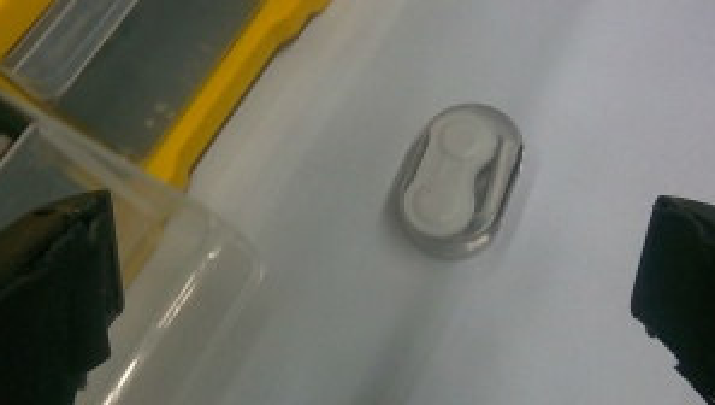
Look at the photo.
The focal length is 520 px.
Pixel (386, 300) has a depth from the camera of 213 millimeters.
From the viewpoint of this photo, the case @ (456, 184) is 209 millimeters away.
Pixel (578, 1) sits 256 millimeters from the camera.
